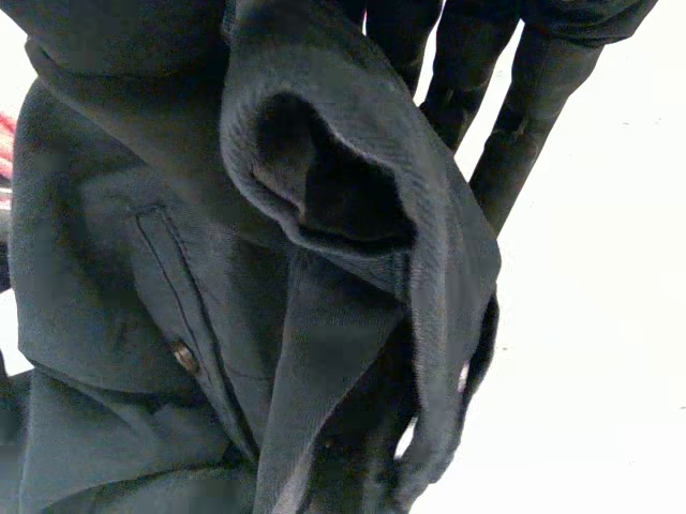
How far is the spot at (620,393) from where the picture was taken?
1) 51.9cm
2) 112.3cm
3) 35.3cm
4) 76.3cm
1) 51.9cm
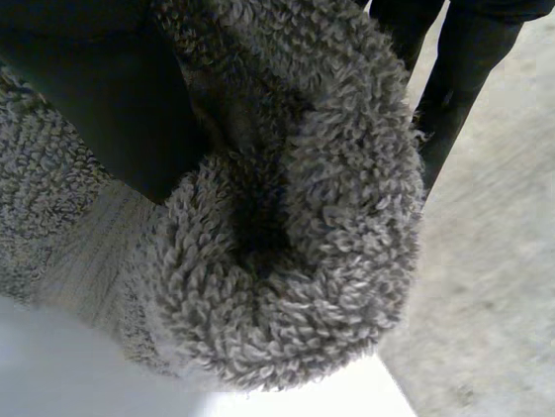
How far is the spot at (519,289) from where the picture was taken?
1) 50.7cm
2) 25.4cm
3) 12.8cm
1) 50.7cm
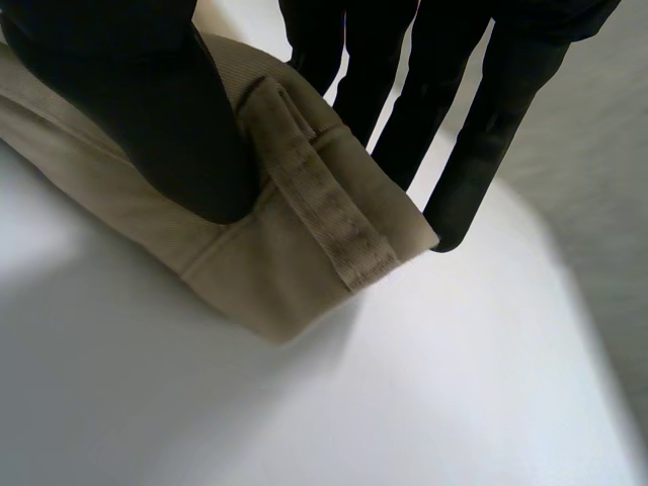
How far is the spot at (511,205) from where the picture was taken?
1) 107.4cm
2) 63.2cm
2) 63.2cm
